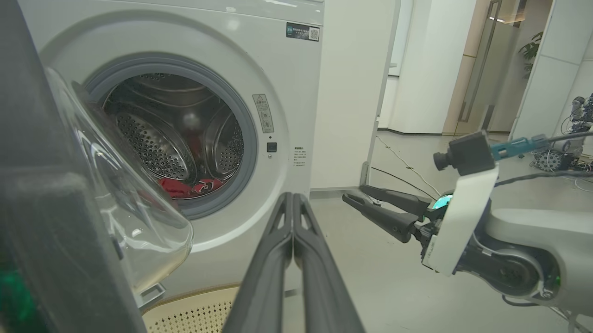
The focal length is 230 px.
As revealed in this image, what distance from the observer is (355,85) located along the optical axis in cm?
108.7

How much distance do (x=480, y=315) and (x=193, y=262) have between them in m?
0.83

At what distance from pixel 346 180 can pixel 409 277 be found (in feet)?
1.84

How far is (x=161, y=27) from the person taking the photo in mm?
345

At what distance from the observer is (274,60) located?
16.23 inches

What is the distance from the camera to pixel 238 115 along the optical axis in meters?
0.43

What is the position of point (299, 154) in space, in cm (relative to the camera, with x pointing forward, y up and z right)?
(48.6, 1.4, 0.8)

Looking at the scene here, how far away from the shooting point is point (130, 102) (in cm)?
38.5

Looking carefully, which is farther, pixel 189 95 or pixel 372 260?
pixel 372 260

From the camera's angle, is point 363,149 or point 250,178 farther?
point 363,149

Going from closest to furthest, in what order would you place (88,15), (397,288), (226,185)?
(88,15) < (226,185) < (397,288)

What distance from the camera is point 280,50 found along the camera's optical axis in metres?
0.41

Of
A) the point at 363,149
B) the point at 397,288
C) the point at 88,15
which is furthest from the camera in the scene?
the point at 363,149

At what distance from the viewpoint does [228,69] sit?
39.6 centimetres

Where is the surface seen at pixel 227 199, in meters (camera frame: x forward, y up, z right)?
(0.479, -0.081, -0.143)

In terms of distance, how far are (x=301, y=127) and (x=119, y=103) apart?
325 mm

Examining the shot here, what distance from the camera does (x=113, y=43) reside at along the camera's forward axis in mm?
333

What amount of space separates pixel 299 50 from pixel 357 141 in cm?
84.3

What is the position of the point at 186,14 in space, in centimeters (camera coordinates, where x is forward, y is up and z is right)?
(34.8, 23.0, -17.0)

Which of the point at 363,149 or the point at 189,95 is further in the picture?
the point at 363,149

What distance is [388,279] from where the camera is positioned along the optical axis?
793mm

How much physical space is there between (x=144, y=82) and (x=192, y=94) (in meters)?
0.07
